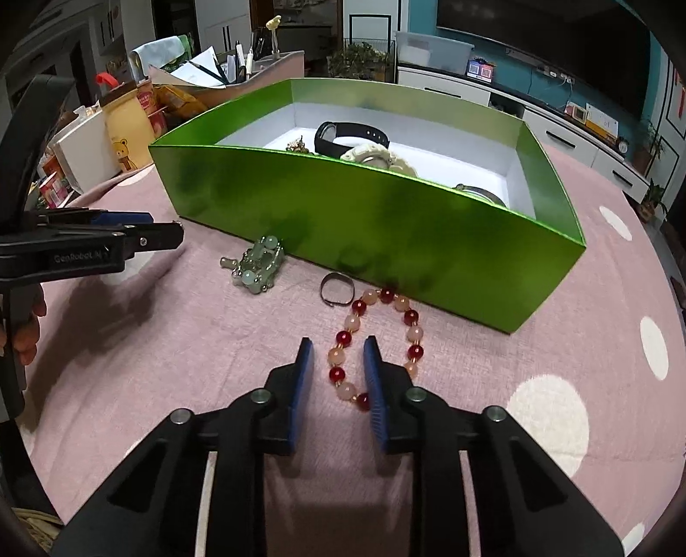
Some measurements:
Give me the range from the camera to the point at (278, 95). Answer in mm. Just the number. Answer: 253
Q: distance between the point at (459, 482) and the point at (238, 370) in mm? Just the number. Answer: 112
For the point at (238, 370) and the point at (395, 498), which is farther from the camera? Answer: point at (238, 370)
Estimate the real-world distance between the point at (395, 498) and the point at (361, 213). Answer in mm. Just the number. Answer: 129
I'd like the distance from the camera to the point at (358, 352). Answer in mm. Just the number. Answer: 130
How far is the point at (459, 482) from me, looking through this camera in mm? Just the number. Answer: 43
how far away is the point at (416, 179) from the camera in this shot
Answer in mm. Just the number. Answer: 93
